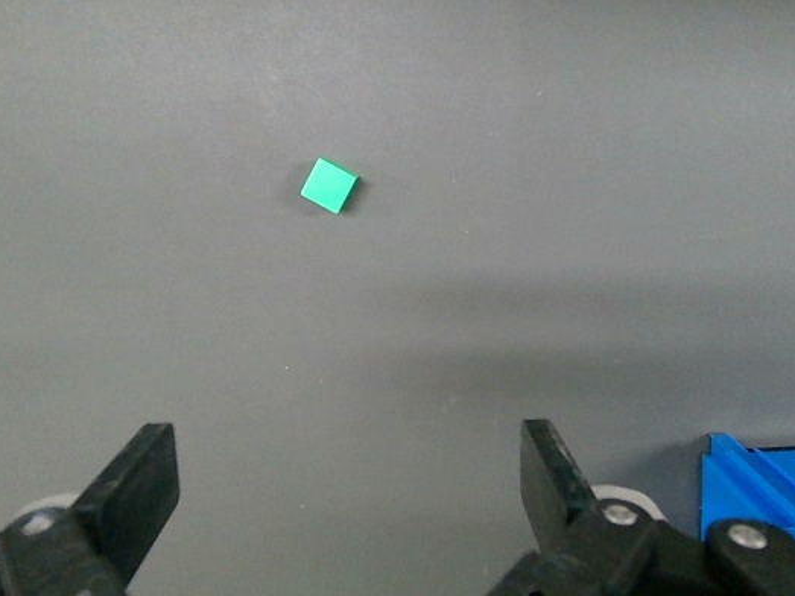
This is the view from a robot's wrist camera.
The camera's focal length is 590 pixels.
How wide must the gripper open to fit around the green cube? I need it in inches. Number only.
1.5
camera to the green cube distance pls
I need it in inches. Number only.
19.8
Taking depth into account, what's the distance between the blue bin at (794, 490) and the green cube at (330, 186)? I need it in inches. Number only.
17.8
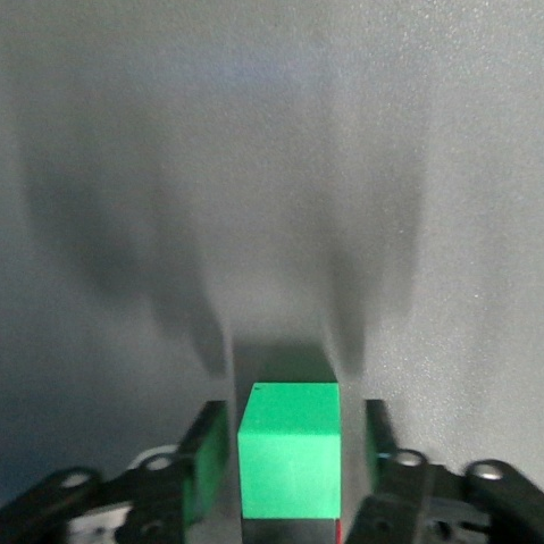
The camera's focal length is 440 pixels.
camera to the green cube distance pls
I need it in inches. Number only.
5.3
